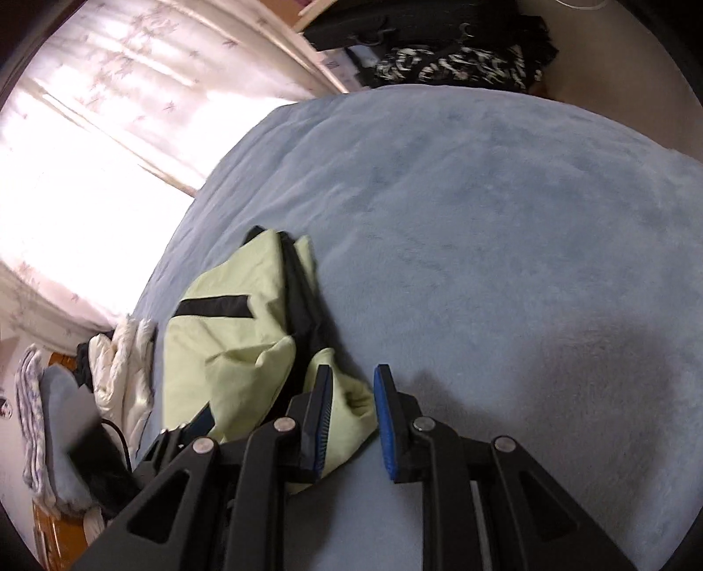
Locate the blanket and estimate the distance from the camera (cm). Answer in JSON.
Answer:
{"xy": [483, 219], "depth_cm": 16.2}

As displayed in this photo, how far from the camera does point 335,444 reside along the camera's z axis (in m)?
0.14

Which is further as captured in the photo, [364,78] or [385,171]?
[364,78]

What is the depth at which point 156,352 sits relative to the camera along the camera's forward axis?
0.53m

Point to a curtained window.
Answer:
(88, 153)

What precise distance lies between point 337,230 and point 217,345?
171 millimetres

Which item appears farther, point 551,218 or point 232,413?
point 232,413

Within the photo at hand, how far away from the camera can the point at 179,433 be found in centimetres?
16.3

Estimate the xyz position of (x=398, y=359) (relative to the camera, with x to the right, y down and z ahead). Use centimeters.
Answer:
(2.8, 3.6, 16.4)

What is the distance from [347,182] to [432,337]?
0.21 metres

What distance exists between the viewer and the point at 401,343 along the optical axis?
16.8 cm

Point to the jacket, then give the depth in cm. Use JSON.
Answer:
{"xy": [219, 343], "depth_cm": 25.5}

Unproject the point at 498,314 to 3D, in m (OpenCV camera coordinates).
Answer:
(0.081, 0.007, 0.135)

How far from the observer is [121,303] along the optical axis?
1.15 metres

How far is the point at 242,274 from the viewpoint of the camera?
0.28 meters

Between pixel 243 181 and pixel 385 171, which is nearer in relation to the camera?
pixel 385 171

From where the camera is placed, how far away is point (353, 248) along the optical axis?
23.4 centimetres

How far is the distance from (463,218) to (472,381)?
0.11m

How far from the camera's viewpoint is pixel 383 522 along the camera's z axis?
0.12 metres

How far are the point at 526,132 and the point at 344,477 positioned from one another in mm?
296
